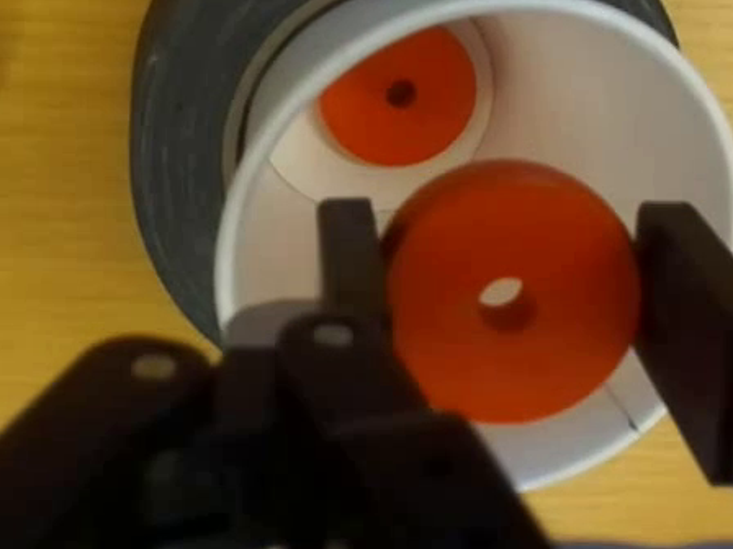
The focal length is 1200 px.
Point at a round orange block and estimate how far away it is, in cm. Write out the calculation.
Position in the image: (534, 363)
Opposite edges: (512, 160), (512, 424)
Apparent span = 424 - 160 = 264 px
Actual span ≈ 3.7 cm
Depth = focal length × actual span / apparent span = 1200 × 3.7 / 264 = 16.8 cm
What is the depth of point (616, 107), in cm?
22.5
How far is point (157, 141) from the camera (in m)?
0.244
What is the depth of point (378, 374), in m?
0.118
